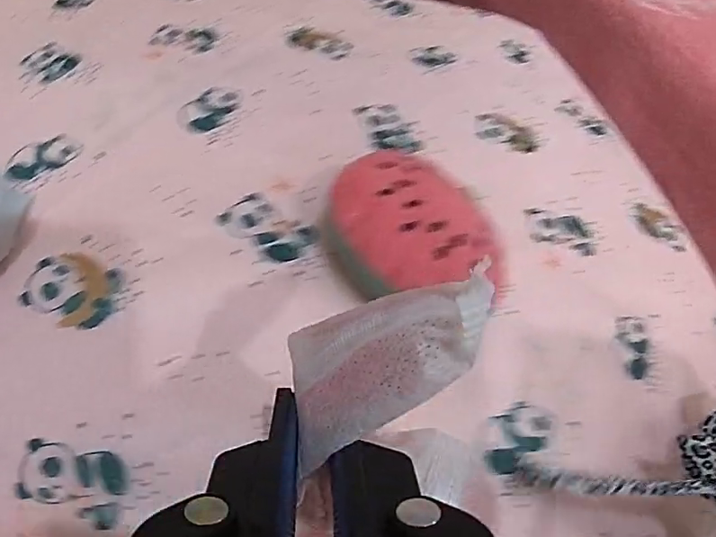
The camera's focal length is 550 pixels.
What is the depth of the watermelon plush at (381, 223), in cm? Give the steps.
True size ≈ 6.1 cm
Opposite edges: (322, 228), (487, 216)
Size in the image = √((487 − 322)² + (228 − 216)²) = 165 px
Depth = focal length × true size / size in the image = 550 × 6.1 / 165 = 20.3 cm
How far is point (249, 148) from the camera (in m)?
0.240
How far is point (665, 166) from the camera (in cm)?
41.8
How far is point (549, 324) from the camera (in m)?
0.213
